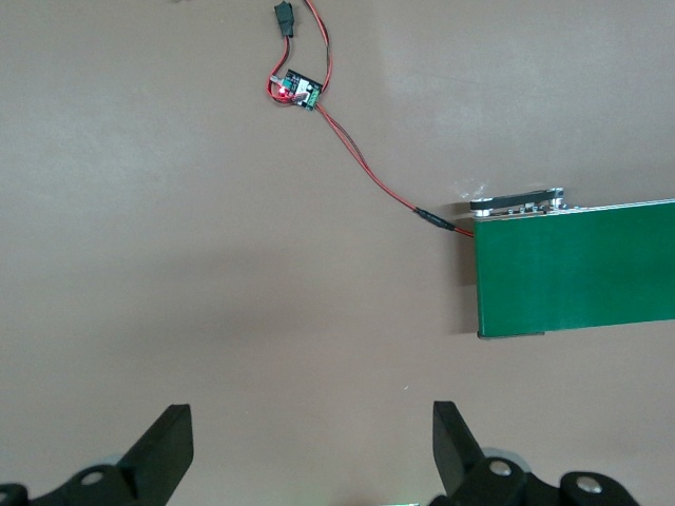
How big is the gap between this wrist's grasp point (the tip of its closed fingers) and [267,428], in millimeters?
525

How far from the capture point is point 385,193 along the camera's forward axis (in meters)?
0.555

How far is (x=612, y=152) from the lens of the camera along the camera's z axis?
53.3cm

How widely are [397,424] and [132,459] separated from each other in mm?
569

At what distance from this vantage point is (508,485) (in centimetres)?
9.8

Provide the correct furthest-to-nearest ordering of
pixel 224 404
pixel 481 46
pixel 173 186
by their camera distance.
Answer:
1. pixel 224 404
2. pixel 173 186
3. pixel 481 46

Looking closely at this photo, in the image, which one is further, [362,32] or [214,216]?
[214,216]

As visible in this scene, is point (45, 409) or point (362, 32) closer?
point (362, 32)

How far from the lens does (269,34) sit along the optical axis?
1.698 ft

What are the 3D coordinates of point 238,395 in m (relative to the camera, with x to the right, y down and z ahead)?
(-0.157, 0.212, 0.626)

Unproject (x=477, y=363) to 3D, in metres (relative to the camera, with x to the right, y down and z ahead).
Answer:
(0.201, 0.156, 0.601)

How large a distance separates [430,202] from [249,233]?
0.254m

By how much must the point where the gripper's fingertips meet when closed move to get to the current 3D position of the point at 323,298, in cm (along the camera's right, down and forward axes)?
(-1.5, -0.3, 42.5)

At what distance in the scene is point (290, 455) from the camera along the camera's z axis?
64.6cm

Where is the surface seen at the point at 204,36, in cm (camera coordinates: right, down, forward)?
(-17.6, -28.5, 52.0)

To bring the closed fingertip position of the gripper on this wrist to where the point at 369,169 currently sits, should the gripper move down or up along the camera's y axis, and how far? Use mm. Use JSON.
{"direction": "up", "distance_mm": 181}

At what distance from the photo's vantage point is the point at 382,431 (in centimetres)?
63.1

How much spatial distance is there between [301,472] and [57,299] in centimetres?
45.9

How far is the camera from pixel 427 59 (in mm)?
517

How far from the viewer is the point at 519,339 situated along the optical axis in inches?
23.29

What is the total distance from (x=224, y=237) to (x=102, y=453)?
0.419m

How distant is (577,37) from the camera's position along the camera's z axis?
50.5 cm

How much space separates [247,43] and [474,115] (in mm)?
307

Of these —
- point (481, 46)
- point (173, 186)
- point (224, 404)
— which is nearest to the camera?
point (481, 46)

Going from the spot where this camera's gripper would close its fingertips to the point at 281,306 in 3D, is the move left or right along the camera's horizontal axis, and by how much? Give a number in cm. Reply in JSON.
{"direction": "left", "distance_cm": 7.6}

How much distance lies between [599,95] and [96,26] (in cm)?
65.3

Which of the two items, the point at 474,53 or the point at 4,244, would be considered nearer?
the point at 474,53
